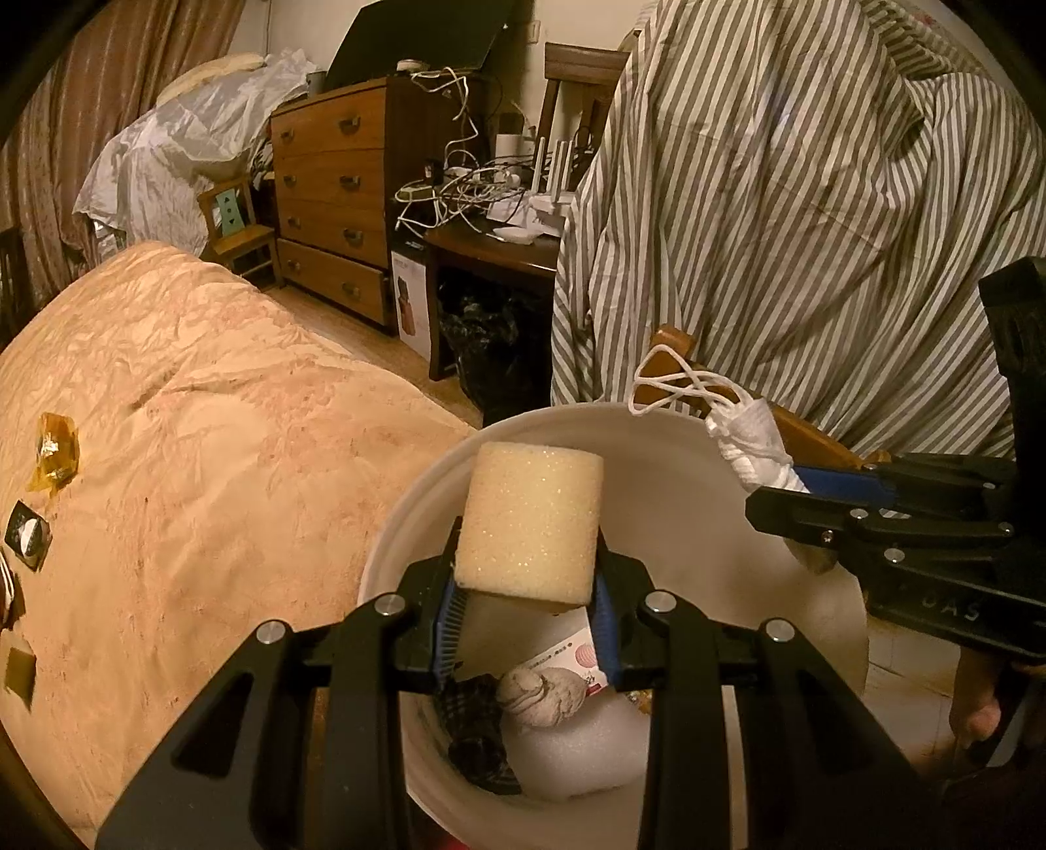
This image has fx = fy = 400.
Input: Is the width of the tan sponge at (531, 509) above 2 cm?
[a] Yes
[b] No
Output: [a]
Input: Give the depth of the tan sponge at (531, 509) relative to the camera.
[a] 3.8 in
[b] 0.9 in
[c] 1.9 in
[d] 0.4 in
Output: [a]
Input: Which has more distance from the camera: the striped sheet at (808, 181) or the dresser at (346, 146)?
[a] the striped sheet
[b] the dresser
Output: [b]
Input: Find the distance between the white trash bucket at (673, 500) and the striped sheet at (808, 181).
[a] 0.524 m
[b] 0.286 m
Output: [a]
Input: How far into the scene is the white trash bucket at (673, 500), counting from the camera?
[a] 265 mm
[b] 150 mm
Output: [a]
